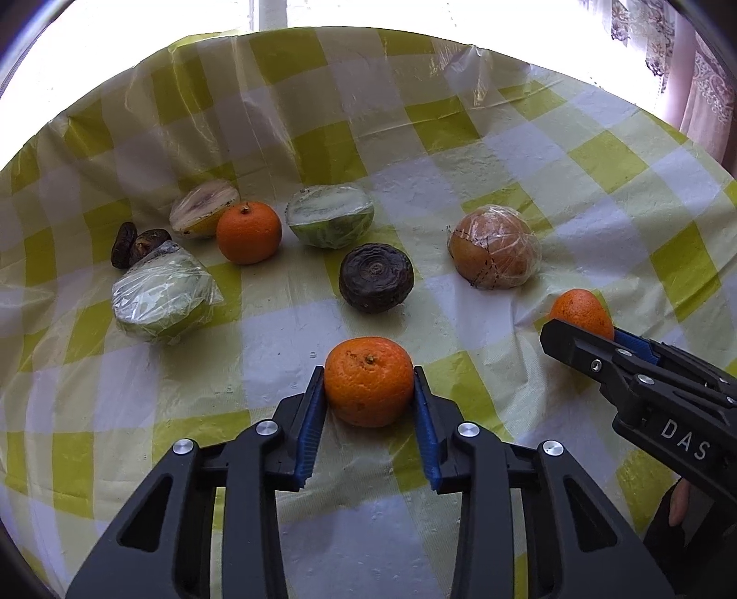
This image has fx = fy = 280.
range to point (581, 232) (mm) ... 154
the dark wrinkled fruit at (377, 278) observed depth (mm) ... 147
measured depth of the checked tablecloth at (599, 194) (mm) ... 148
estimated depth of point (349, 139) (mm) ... 214
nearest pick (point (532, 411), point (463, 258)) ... point (532, 411)
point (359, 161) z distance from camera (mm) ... 222
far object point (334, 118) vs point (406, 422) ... point (334, 118)
